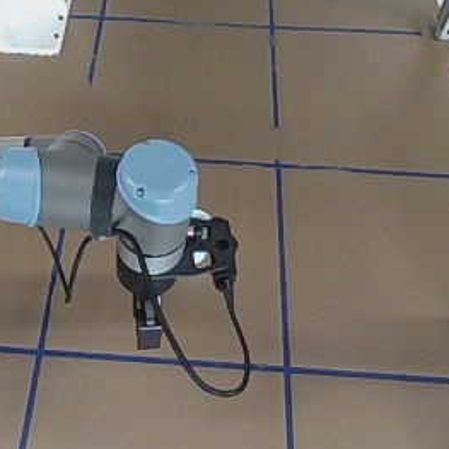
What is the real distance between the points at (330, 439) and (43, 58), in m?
0.95
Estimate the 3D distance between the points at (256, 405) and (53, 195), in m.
0.57
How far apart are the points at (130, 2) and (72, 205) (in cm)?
103.1
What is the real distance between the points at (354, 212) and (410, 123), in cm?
26.6
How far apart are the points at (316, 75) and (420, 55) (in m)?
0.25
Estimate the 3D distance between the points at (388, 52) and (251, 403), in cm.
86.5
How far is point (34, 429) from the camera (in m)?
0.96
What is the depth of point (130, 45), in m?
1.44
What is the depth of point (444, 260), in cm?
112.1
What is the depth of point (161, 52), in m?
1.42
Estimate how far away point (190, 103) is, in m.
1.33
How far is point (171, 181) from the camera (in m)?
0.57
